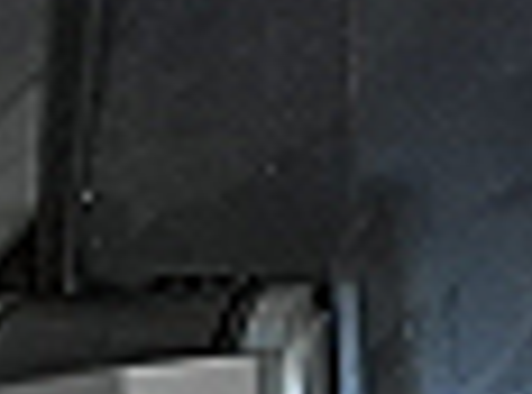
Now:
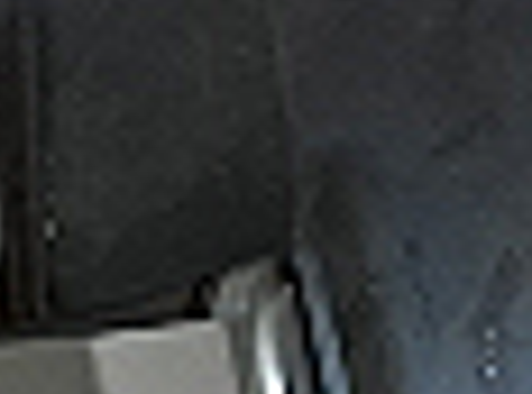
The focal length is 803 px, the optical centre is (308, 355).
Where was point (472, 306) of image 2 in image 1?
[501, 366]
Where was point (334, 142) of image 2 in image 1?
[394, 169]
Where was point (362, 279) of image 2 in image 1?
[398, 315]
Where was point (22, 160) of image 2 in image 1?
[72, 118]
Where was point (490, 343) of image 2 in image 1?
out of view
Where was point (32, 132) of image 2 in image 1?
[86, 90]
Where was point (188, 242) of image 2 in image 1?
[226, 237]
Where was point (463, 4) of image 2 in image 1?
out of view
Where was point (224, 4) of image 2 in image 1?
out of view
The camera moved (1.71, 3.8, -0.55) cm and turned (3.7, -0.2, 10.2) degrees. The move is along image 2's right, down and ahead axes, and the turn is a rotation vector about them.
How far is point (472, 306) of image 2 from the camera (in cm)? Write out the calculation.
Same point in image 1: (501, 366)
Lens distortion: small
Corrected for the turn = (501, 366) rotated by (-3.7, 0.2, -10.2) degrees = (508, 383)
Shift in y = 383 − 306 = 77 px
Pixels from centre = 383 − 355 = 28 px
Depth = (focal length × move down − pixels from centre × move ahead) ÷ shift = (803 × 3.8 − 28 × (-0.55)) ÷ 77 = (3051.4 − (-15.4)) ÷ 77 = 3066.8 ÷ 77 = 39.8 cm
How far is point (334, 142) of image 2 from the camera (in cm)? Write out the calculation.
Same point in image 1: (394, 169)
Lens distortion: small
Corrected for the turn = (394, 169) rotated by (-3.7, 0.2, -10.2) degrees = (366, 210)
Shift in y = 210 − 142 = 68 px
Pixels from centre = 210 − 355 = -145 px
Depth = (focal length × move down − pixels from centre × move ahead) ÷ shift = (803 × 3.8 − (-145) × (-0.55)) ÷ 68 = (3051.4 − 79.75) ÷ 68 = 2971.65 ÷ 68 = 43.7 cm
